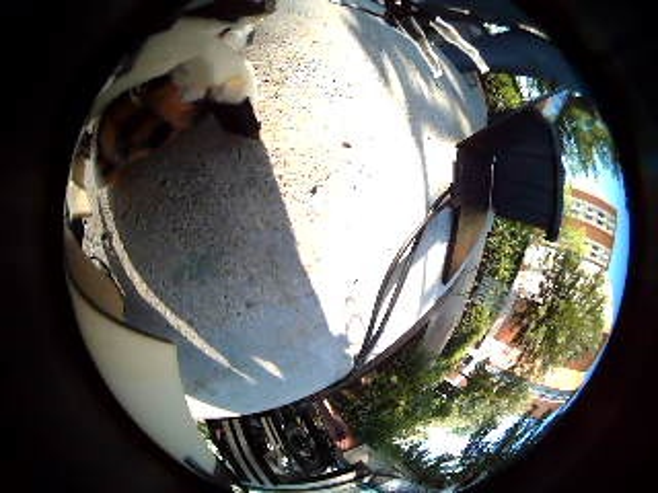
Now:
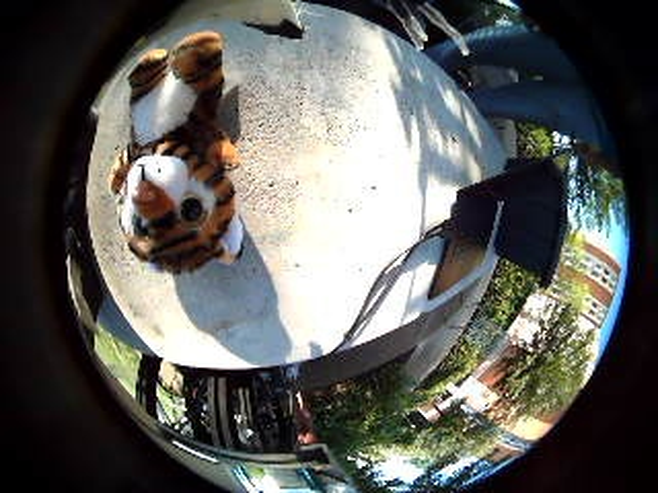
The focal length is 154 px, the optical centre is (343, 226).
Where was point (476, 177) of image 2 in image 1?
[467, 130]
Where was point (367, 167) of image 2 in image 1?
[330, 114]
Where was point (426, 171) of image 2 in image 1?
[417, 120]
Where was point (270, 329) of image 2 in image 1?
[258, 377]
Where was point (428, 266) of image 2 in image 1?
[440, 246]
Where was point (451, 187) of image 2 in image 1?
[448, 141]
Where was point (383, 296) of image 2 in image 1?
[394, 299]
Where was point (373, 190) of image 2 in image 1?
[349, 149]
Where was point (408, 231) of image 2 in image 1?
[411, 205]
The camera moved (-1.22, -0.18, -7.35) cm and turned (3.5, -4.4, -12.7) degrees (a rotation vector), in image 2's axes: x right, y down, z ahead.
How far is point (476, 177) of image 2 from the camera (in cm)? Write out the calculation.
Match in image 1: (467, 130)
Lens distortion: too large to triangulate
Estimated depth ≈ 28.8 cm
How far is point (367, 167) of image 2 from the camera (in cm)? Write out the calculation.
Match in image 1: (330, 114)
Lens distortion: too large to triangulate
Estimated depth ≈ 16.6 cm
